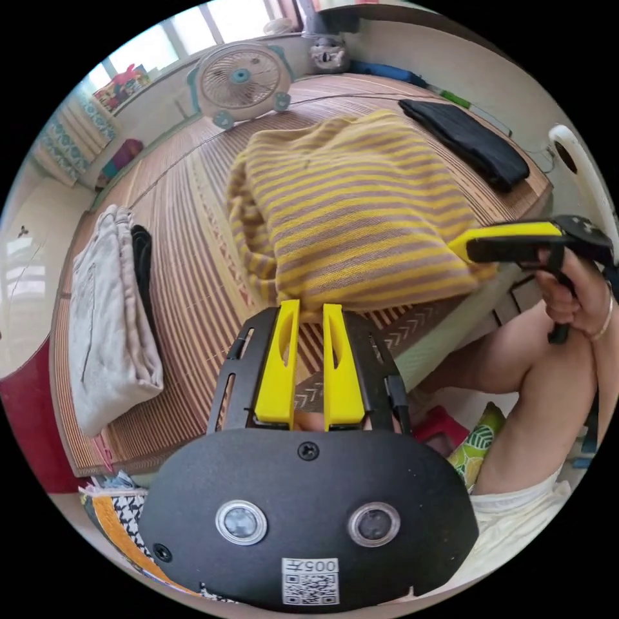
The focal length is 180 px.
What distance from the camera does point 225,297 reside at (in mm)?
199

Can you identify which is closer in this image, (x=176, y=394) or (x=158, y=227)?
(x=176, y=394)

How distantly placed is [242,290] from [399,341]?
18.3 centimetres

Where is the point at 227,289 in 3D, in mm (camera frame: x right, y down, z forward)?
(-100, -30, 200)

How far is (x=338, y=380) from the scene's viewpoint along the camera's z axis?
0.08 m

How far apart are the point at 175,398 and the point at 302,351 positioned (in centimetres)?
18.6

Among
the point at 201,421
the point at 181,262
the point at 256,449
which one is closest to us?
the point at 256,449

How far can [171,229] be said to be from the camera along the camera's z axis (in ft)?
0.76

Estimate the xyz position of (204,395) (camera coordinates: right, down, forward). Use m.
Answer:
(-0.126, 0.094, 0.177)

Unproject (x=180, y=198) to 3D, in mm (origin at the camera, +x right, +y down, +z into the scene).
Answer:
(-250, -220, 249)

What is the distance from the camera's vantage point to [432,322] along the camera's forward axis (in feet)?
0.59

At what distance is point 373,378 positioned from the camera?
0.250ft

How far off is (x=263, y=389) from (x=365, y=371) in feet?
0.15

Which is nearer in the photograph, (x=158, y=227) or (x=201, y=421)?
(x=201, y=421)

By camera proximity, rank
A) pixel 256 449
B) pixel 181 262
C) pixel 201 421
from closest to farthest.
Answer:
1. pixel 256 449
2. pixel 201 421
3. pixel 181 262

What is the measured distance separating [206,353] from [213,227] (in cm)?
17.2

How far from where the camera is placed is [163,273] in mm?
213

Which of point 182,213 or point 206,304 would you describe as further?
point 182,213

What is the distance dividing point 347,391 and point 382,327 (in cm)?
12.9

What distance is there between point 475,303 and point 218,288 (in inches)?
13.01

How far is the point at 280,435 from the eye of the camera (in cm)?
5.0

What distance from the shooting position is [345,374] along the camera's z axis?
78 millimetres

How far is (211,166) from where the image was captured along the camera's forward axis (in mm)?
261
